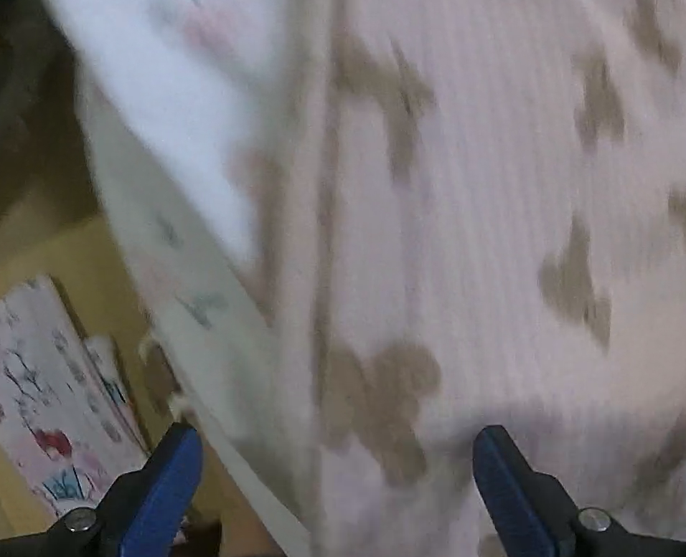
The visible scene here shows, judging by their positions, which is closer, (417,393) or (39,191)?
(417,393)

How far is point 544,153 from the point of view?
13.1 centimetres

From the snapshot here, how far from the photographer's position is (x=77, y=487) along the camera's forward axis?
0.383 meters

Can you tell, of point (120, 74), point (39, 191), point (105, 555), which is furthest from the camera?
point (39, 191)

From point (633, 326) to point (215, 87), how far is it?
16.8 centimetres

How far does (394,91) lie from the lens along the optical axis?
11.1cm

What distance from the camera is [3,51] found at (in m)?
0.394

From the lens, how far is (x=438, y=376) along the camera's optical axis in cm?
11.2

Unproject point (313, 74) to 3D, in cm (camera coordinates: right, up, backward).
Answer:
(-0.7, 5.2, -10.5)

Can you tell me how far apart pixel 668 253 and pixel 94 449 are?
50.7 cm

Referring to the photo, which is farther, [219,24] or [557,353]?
[557,353]

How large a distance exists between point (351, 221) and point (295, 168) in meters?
0.019

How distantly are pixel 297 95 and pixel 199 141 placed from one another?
27 mm

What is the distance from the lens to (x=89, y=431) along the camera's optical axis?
388 millimetres

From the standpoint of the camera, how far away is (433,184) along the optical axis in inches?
4.52

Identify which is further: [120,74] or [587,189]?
[587,189]

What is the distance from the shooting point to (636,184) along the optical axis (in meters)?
0.148

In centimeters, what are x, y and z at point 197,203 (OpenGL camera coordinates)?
(-3.5, 1.8, -10.1)

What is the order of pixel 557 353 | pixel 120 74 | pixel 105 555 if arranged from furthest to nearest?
pixel 557 353 > pixel 120 74 > pixel 105 555

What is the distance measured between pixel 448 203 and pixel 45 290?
421mm

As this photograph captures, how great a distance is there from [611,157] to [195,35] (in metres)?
0.150

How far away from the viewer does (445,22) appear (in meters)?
0.119

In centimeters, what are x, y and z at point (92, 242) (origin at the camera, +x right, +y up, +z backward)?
(-25.3, 4.1, -39.6)
